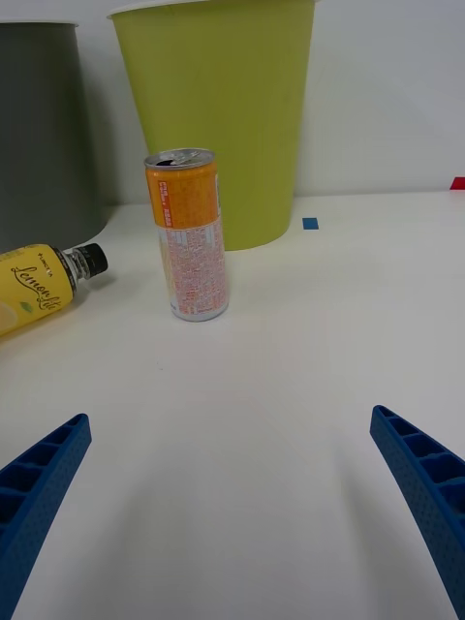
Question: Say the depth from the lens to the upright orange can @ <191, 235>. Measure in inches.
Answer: 11.2 inches

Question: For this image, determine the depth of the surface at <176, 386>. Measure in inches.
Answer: 10.7 inches

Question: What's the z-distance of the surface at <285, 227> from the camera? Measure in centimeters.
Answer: 46.8 centimeters

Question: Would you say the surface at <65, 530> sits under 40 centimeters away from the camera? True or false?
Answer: true

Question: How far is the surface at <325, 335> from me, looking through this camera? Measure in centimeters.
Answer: 30.6 centimeters

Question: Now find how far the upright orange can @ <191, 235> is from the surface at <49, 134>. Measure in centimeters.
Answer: 25.2 centimeters

